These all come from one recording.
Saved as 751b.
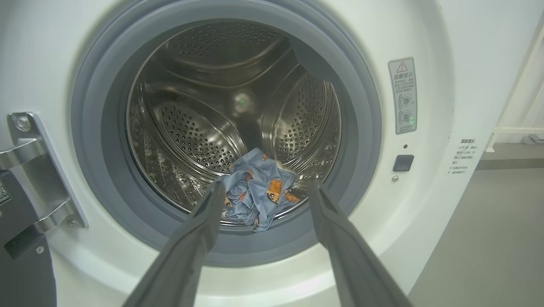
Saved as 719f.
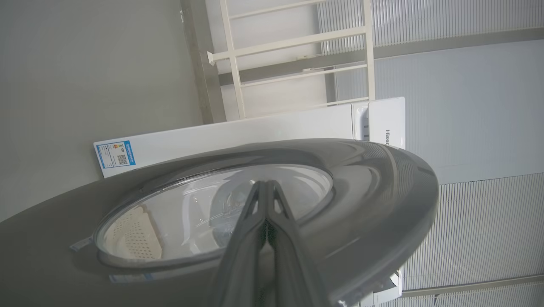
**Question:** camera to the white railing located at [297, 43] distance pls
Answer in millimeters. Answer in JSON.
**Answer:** {"estimate_mm": 1079}

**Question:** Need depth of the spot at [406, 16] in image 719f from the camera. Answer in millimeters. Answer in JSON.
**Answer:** {"estimate_mm": 1113}

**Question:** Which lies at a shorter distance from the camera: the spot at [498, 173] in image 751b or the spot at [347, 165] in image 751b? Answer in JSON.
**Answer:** {"estimate": "spot at [347, 165] in image 751b"}

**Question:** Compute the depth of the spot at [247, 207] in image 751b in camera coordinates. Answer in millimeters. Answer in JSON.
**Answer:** {"estimate_mm": 347}

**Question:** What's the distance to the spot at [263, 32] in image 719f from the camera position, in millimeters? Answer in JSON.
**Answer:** {"estimate_mm": 1139}

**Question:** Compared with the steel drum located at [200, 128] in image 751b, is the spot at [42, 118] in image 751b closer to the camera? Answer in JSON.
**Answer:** {"estimate": true}

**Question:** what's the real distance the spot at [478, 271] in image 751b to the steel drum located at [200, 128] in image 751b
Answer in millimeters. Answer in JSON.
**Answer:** {"estimate_mm": 894}

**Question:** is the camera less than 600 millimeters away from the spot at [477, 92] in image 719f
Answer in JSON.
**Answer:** {"estimate": false}

